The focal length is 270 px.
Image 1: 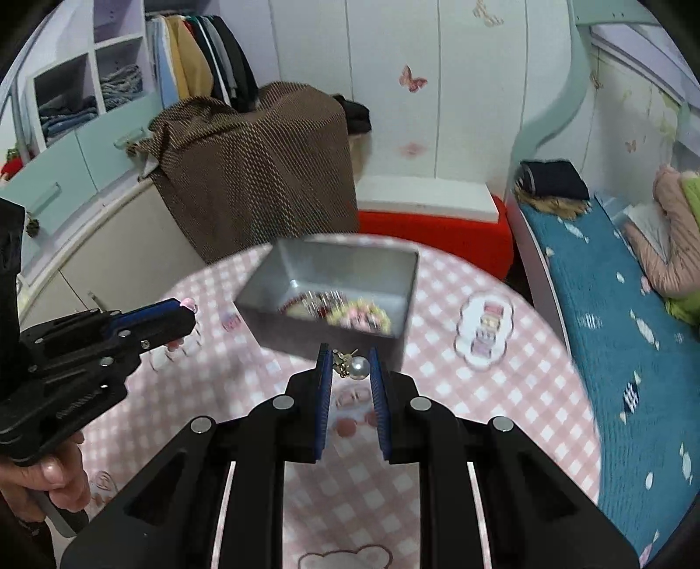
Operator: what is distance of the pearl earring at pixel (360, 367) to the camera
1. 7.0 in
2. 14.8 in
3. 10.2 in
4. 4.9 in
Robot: 4
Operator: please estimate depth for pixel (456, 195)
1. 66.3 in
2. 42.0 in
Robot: 2
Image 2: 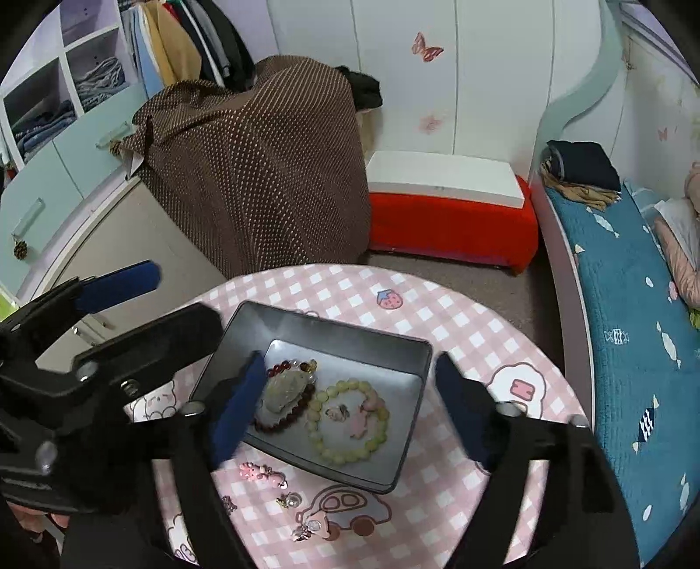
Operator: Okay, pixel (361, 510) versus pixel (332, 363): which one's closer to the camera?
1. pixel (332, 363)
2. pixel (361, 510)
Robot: 2
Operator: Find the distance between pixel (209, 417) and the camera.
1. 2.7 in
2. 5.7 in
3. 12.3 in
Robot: 1
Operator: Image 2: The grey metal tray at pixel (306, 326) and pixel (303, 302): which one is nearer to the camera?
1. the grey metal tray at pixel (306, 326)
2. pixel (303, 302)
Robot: 1
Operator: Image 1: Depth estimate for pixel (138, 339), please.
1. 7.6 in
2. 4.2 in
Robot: 2
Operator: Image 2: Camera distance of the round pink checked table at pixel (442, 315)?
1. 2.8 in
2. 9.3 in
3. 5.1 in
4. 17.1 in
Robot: 2
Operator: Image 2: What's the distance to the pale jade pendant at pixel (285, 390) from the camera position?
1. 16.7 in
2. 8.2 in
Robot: 2
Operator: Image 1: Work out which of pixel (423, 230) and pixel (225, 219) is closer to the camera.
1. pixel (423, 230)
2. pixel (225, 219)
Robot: 2
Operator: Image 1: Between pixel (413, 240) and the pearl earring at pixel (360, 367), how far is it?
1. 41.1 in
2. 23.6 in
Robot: 1
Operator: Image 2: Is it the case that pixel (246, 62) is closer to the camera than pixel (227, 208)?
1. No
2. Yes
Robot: 1
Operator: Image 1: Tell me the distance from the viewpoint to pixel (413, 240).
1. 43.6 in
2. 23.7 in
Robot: 1
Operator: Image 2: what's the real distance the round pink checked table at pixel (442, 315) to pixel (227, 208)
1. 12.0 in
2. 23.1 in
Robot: 2
